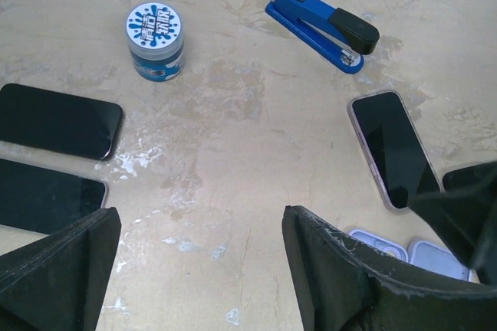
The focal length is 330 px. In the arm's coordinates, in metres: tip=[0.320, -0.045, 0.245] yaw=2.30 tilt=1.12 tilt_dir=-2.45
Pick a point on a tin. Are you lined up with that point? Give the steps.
Tin: at (155, 40)
Spot straight below the gripper: (192, 238)
Gap right in the image ≈ -0.047 m
Gap up in the image ≈ 0.200 m
Image right, in the arm's axes = (cos(yaw), sin(yaw)) = (cos(2.30), sin(2.30)) = (-0.666, 0.746)
Image up, in the arm's axes = (-sin(yaw), cos(yaw)) = (-0.746, -0.666)
Move = gap right × image right + gap up × image up = -0.047 × (-0.666, 0.746) + 0.200 × (-0.746, -0.666) = (-0.118, -0.168) m
New position = tip + move = (0.320, -0.045) + (-0.118, -0.168) = (0.202, -0.213) m
Distance to move = √((-0.118)² + (-0.168)²) = 0.205 m
Lined up (within 0.02 m)? 0.205 ≥ 0.02, so no
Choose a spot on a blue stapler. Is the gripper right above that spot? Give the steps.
Blue stapler: at (323, 28)
Spot straight below the gripper: (192, 238)
Gap right in the image ≈ 0.156 m
Gap up in the image ≈ 0.255 m
Image right, in the arm's axes = (cos(yaw), sin(yaw)) = (cos(2.30), sin(2.30)) = (-0.666, 0.746)
Image up, in the arm's axes = (-sin(yaw), cos(yaw)) = (-0.746, -0.666)
Move = gap right × image right + gap up × image up = 0.156 × (-0.666, 0.746) + 0.255 × (-0.746, -0.666) = (-0.294, -0.053) m
New position = tip + move = (0.320, -0.045) + (-0.294, -0.053) = (0.026, -0.098) m
Distance to move = √((-0.294)² + (-0.053)²) = 0.299 m
Lined up (within 0.02 m)? 0.299 ≥ 0.02, so no
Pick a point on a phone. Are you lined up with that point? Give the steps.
Phone: at (392, 147)
Spot straight below the gripper: (192, 238)
Gap right in the image ≈ 0.246 m
Gap up in the image ≈ 0.112 m
Image right, in the arm's axes = (cos(yaw), sin(yaw)) = (cos(2.30), sin(2.30)) = (-0.666, 0.746)
Image up, in the arm's axes = (-sin(yaw), cos(yaw)) = (-0.746, -0.666)
Move = gap right × image right + gap up × image up = 0.246 × (-0.666, 0.746) + 0.112 × (-0.746, -0.666) = (-0.247, 0.109) m
New position = tip + move = (0.320, -0.045) + (-0.247, 0.109) = (0.073, 0.064) m
Distance to move = √((-0.247)² + 0.109²) = 0.270 m
Lined up (within 0.02 m)? 0.270 ≥ 0.02, so no
